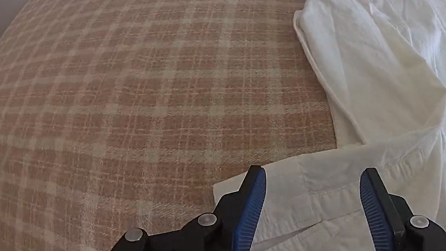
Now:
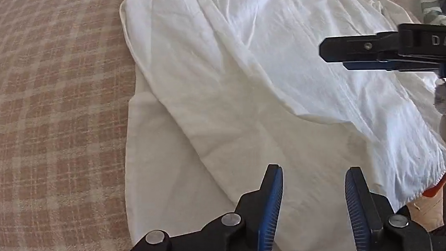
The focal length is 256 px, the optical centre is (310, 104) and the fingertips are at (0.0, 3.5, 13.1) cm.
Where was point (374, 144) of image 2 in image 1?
out of view
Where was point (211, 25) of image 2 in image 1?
[405, 66]
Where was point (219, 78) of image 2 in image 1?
[422, 129]
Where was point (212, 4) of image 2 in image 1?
[402, 40]
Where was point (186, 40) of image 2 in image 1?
[386, 79]
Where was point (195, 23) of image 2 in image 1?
[390, 61]
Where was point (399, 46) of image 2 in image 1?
out of view
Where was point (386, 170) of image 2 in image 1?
out of view
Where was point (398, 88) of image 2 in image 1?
out of view
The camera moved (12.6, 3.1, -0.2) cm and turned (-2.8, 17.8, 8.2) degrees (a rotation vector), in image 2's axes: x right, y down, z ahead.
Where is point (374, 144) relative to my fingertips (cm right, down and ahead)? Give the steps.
Match in image 1: out of view, so can't triangulate
Depth ≈ 26.7 cm
Right of the camera ≈ 7.0 cm
Down from the camera ≈ 4.2 cm
Offset = (right, down, depth) − fingertips = (7.0, 4.2, 26.7) − (0.0, 3.5, 13.1) = (7.0, 0.7, 13.6) cm
Between the fingers? no
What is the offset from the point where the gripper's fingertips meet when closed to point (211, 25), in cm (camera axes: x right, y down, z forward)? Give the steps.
Match in image 1: (405, 66)
Lens distortion: too large to triangulate
Depth ≈ 27.2 cm
Right of the camera ≈ -11.5 cm
Down from the camera ≈ -9.2 cm
Offset = (right, down, depth) − fingertips = (-11.5, -9.2, 27.2) − (0.0, 3.5, 13.1) = (-11.5, -12.7, 14.1) cm
Between the fingers? no
